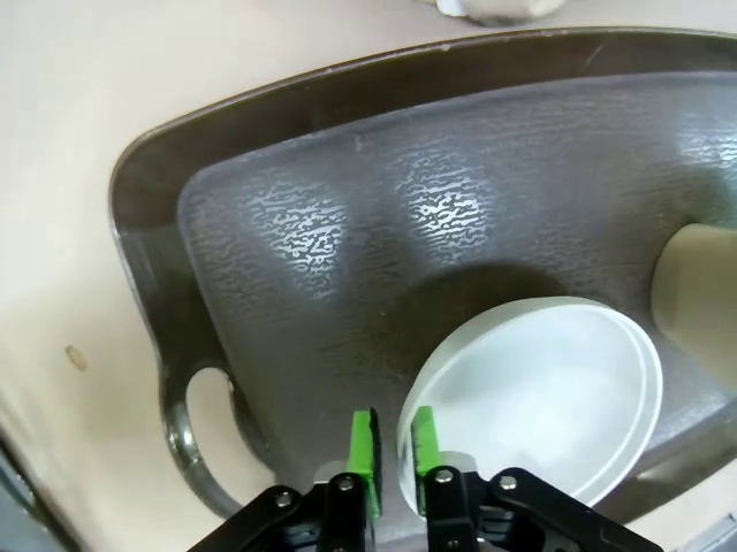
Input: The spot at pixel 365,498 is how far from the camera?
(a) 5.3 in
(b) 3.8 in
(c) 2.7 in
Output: (b)
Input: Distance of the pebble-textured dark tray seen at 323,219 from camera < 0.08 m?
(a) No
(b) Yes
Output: (a)
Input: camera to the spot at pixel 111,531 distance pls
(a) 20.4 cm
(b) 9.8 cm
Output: (a)
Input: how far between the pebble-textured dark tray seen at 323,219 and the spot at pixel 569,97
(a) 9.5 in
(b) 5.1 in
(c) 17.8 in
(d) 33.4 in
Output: (b)
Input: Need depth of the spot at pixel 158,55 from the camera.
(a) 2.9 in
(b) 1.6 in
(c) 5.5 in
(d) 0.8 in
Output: (c)
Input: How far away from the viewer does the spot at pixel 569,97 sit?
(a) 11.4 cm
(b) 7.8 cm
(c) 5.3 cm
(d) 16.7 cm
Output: (d)
